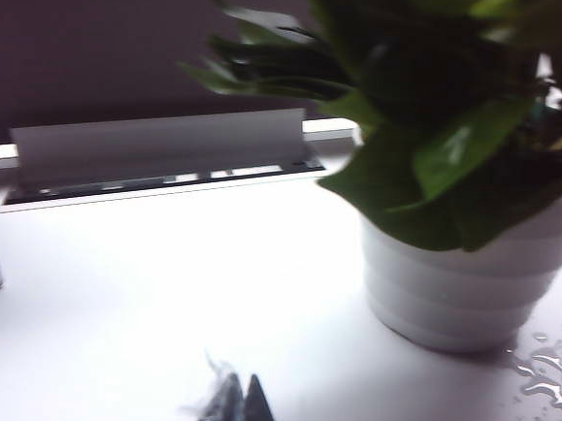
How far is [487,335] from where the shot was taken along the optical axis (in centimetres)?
28.6

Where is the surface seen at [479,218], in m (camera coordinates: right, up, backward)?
(0.067, -0.003, -0.149)

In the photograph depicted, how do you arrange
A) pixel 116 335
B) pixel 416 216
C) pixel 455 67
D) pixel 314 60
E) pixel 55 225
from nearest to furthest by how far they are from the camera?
pixel 455 67 < pixel 416 216 < pixel 314 60 < pixel 116 335 < pixel 55 225

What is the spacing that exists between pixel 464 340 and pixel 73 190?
1.446 feet

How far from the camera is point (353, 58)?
158 mm

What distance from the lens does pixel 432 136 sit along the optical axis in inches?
6.31

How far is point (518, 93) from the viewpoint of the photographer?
5.85 inches

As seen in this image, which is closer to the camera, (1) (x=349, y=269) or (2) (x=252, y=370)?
(2) (x=252, y=370)

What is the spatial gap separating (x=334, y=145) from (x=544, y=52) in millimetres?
488

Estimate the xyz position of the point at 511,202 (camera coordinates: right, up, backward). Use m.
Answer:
(0.074, 0.003, -0.143)

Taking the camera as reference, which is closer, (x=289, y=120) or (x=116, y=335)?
(x=116, y=335)

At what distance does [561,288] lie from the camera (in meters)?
0.362

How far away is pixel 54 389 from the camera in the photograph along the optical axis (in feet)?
0.897

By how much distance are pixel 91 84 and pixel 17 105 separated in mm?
89

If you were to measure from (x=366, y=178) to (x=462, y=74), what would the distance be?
0.168ft

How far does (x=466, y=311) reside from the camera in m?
0.272

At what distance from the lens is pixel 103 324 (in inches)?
12.72

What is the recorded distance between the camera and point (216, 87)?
0.198 m

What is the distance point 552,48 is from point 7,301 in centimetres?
38.1

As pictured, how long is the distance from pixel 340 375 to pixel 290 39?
205mm

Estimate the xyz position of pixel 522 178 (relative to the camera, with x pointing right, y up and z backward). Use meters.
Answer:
(0.083, 0.011, -0.153)

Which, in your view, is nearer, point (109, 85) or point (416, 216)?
point (416, 216)

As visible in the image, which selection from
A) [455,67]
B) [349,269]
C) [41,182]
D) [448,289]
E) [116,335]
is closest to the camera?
[455,67]
